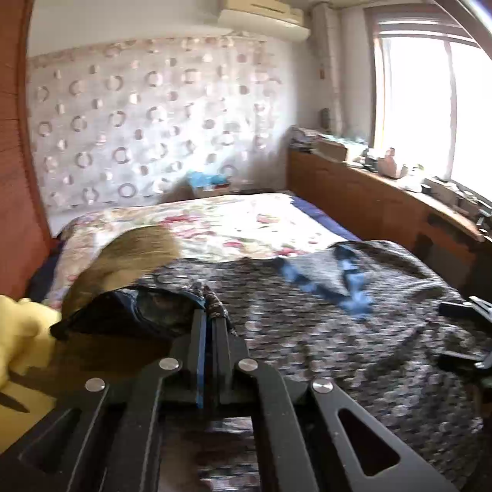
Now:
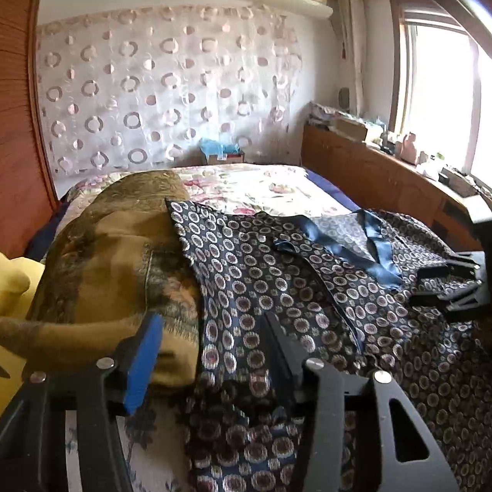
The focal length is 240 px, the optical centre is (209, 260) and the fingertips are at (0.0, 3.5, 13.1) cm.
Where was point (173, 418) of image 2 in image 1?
[178, 435]
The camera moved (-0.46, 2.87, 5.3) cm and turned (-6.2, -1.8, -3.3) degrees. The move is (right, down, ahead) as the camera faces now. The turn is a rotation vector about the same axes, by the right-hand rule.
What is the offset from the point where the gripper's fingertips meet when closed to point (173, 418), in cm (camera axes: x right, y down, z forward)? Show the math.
Match in image 1: (178, 435)
Lens distortion: too large to triangulate
Depth by eye ≈ 14.1 cm
Right of the camera ≈ -2.6 cm
Down from the camera ≈ 11.1 cm
Offset = (right, down, depth) - fingertips = (-2.6, 11.1, 14.1) - (0.0, 3.5, 13.1) = (-2.6, 7.6, 1.0) cm
Between the fingers? no
